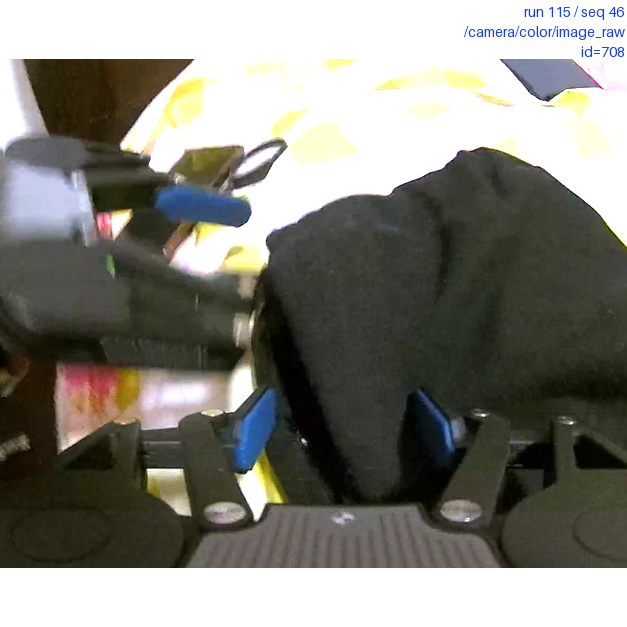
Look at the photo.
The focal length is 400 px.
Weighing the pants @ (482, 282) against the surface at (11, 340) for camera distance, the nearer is the surface at (11, 340).
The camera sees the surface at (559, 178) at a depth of 10.3 inches.
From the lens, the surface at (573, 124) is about 11.3 inches away.
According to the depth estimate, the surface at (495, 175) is 6.9 inches from the camera.
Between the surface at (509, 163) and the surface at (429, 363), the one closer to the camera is the surface at (429, 363).
